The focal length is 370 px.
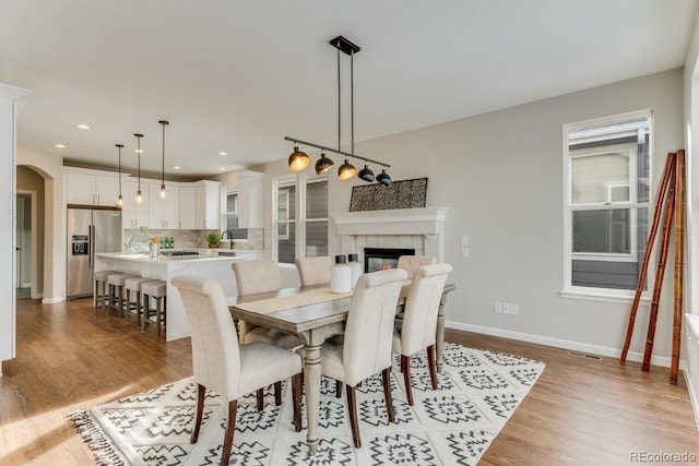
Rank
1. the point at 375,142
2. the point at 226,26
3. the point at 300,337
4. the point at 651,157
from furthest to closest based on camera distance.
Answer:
the point at 375,142
the point at 651,157
the point at 226,26
the point at 300,337

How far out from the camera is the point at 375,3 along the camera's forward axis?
224 centimetres

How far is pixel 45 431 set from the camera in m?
2.24

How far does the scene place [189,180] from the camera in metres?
8.66

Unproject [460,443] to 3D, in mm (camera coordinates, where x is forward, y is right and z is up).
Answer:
(2113, 636, -1210)

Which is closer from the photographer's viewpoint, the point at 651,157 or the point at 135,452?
the point at 135,452

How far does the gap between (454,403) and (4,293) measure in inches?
147

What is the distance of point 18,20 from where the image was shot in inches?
93.7

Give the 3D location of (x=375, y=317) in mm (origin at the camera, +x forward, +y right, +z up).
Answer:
(2164, 151, -494)

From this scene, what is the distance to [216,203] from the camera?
7.96 m

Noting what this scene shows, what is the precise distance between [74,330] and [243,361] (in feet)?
12.5

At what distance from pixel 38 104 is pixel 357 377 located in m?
4.34

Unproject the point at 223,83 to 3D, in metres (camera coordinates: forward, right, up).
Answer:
(3.37, -1.15, 1.37)

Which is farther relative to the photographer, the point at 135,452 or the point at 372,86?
the point at 372,86

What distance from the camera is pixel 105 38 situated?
2.58 meters

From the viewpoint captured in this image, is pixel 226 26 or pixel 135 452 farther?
pixel 226 26

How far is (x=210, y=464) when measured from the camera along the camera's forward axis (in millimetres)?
1926

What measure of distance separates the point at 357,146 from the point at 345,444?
14.1 ft

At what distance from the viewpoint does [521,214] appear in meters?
4.02

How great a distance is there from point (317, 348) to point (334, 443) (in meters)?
0.57

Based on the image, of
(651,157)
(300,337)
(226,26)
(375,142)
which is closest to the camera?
(300,337)

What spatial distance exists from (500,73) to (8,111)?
165 inches

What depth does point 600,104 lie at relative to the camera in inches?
139
